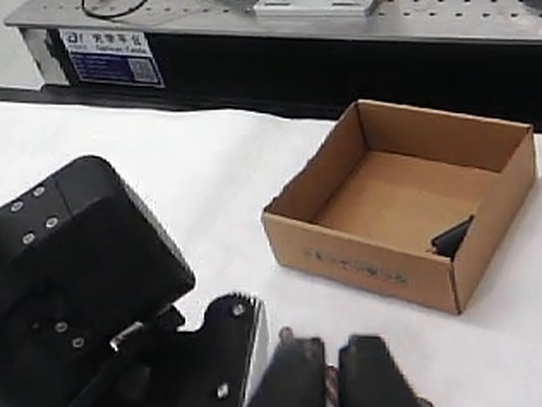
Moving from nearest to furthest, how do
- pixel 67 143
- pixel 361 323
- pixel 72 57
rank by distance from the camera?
pixel 361 323 < pixel 67 143 < pixel 72 57

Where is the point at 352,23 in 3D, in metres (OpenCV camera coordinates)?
(0.074, -0.164, 0.756)

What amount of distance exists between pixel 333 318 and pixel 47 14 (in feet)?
1.82

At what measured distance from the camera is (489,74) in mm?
699

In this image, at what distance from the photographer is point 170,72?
89.2 cm

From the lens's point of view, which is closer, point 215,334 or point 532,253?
point 215,334

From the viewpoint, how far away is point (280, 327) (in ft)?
1.89

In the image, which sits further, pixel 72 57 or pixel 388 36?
pixel 72 57

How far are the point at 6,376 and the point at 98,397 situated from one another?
0.127ft

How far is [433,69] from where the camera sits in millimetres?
722

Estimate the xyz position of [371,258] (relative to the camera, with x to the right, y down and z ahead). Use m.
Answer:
(0.066, 0.036, 0.548)

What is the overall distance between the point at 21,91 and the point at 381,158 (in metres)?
0.46

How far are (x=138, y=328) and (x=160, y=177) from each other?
15.01 inches

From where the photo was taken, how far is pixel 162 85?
0.91 m

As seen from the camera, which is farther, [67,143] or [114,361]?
[67,143]

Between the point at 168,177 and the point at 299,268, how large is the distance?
18.9cm

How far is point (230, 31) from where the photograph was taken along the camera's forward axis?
81.1cm

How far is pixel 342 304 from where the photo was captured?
57.5 cm

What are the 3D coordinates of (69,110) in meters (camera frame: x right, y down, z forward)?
(-0.206, -0.096, 0.881)

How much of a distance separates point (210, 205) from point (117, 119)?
0.20m

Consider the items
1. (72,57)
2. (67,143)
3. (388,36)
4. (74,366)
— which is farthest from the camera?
(72,57)

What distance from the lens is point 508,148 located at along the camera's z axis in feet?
2.02

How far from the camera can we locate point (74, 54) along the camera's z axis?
3.107 feet
